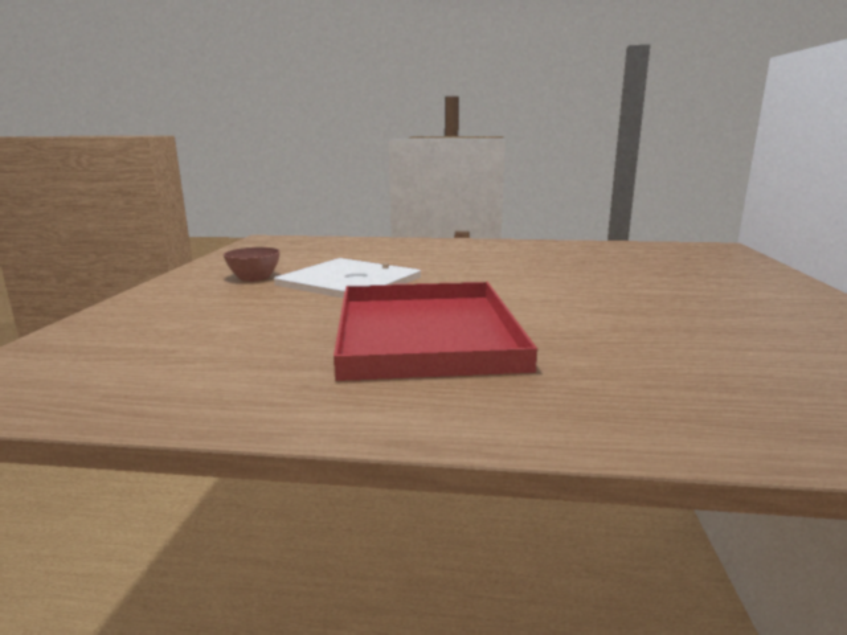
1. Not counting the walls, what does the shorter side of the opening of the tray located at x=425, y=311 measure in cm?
23.2
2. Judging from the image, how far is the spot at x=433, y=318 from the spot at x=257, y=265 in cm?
39.5
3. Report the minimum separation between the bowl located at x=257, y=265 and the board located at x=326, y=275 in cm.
3.2
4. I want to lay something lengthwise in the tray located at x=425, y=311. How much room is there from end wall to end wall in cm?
29.8
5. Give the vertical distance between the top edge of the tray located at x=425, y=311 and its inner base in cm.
2.8
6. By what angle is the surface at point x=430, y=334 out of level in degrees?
0
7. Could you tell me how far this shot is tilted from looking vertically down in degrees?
71
